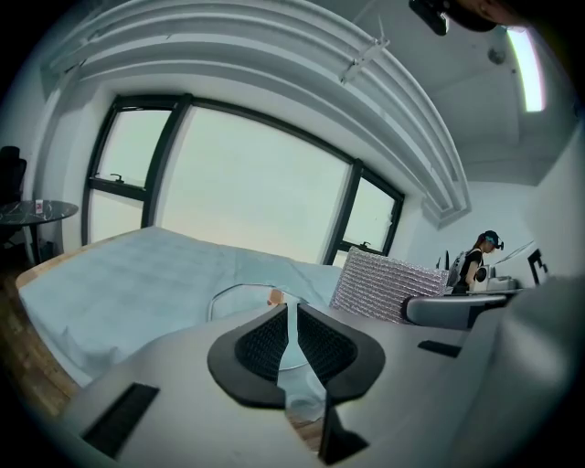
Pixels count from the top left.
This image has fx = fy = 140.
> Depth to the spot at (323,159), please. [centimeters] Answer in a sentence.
The depth of the spot at (323,159) is 120.0 cm.
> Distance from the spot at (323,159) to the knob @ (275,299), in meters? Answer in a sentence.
The spot at (323,159) lies at a distance from the knob @ (275,299) of about 1.289 m.
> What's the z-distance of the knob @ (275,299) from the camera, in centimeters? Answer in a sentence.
The depth of the knob @ (275,299) is 30.4 cm.
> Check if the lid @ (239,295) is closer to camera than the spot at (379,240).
yes
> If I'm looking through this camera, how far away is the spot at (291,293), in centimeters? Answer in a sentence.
Along the camera's viewing axis, the spot at (291,293) is 48.0 cm out.
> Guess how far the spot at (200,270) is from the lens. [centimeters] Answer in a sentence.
Relative to the camera, the spot at (200,270) sits at a depth of 43.3 cm.
